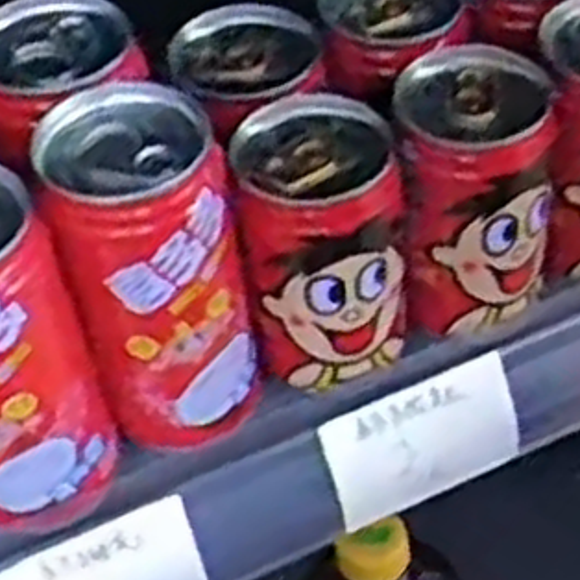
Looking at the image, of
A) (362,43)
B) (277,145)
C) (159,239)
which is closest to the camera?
(159,239)

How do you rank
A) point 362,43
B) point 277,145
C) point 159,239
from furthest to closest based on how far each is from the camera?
point 362,43 → point 277,145 → point 159,239

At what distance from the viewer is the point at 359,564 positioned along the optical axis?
1.703 feet

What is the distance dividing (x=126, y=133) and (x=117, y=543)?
0.134 m

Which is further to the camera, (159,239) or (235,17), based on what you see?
(235,17)

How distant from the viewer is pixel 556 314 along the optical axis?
444mm

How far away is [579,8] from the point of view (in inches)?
16.96

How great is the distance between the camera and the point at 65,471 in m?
0.382

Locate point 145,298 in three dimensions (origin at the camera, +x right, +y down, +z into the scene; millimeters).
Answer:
(-40, 3, 356)

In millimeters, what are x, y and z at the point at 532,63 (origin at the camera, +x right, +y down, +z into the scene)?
(77, -72, 403)

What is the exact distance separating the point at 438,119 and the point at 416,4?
60 millimetres

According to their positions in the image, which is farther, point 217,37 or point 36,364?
point 217,37

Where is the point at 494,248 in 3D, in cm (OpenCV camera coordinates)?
(6.6, -1.4, 40.6)

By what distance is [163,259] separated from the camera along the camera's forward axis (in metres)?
0.350

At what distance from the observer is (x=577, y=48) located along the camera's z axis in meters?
0.412

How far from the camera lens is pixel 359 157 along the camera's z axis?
38.1 centimetres

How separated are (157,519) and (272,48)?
158 mm

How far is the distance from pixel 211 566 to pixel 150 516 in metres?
0.031

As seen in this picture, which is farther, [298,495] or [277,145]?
[298,495]

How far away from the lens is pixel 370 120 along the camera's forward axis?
38.7 cm

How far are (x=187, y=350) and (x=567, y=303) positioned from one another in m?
0.148

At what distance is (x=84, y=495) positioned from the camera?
397 mm

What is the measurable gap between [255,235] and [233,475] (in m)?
0.086
